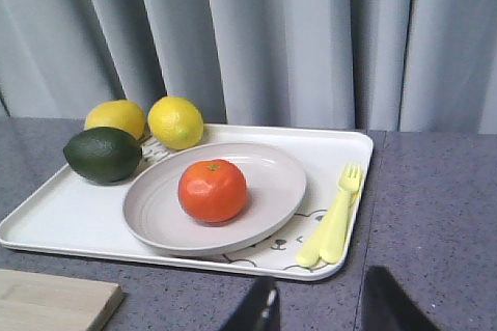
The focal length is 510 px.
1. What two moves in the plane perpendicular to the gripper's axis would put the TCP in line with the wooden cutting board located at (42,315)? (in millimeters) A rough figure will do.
I'd say 236 millimetres to the left and 197 millimetres down.
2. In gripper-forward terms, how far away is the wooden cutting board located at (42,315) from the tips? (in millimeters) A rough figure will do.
Roughly 264 millimetres ahead of the tips.
